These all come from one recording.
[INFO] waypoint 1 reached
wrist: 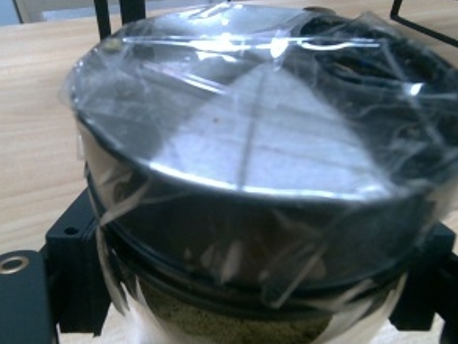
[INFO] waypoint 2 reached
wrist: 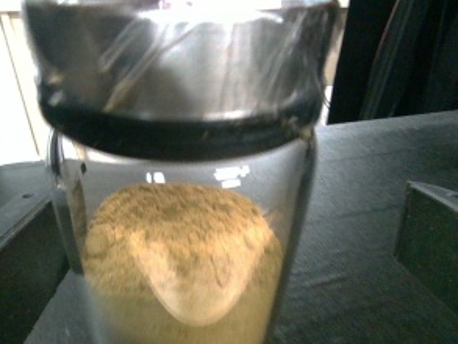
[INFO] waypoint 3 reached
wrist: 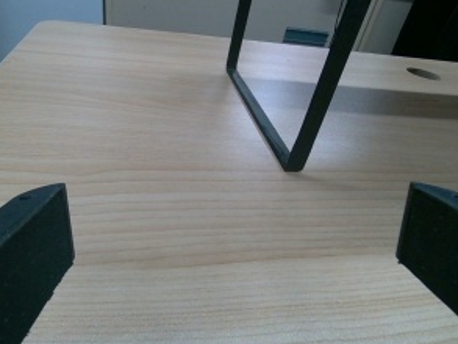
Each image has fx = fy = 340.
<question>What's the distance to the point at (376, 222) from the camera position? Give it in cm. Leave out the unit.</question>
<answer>18.0</answer>
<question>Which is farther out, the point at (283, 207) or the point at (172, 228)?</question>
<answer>point at (283, 207)</answer>
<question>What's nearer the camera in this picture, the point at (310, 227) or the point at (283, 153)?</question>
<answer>point at (310, 227)</answer>
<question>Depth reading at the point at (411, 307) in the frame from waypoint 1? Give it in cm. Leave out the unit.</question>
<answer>8.2</answer>
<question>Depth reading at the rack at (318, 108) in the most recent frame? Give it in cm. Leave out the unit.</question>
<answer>17.2</answer>
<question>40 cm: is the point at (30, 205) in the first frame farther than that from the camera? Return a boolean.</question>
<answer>False</answer>
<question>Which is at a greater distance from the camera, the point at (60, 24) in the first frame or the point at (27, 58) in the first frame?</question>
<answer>point at (60, 24) in the first frame</answer>
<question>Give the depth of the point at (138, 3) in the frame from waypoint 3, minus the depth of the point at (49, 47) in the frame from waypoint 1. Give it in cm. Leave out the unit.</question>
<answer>85.7</answer>
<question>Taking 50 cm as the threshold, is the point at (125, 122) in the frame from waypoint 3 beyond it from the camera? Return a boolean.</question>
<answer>False</answer>
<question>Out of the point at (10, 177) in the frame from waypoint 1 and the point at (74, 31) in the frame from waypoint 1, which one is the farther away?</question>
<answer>point at (74, 31) in the frame from waypoint 1</answer>
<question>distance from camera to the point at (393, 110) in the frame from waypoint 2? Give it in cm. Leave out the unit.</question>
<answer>126.9</answer>
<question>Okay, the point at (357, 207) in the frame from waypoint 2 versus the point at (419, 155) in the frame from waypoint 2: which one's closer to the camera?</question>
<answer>point at (357, 207) in the frame from waypoint 2</answer>
